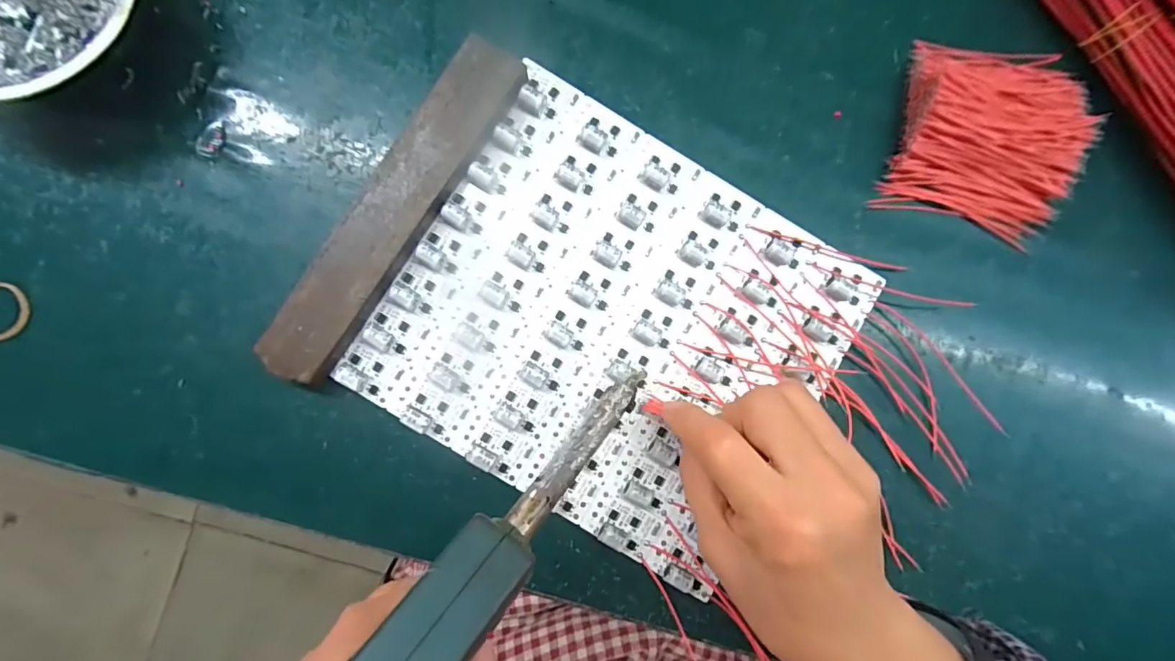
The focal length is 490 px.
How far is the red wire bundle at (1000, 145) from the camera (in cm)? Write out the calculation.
Edge pixels: (907, 81), (1100, 135)
Actual span ≈ 11.4 cm
Span in the image = √((1100 − 907)² + (135 − 81)²) = 200 px
Depth = focal length × actual span ÷ span in the image = 490 × 11.4 ÷ 200 = 27.9 cm
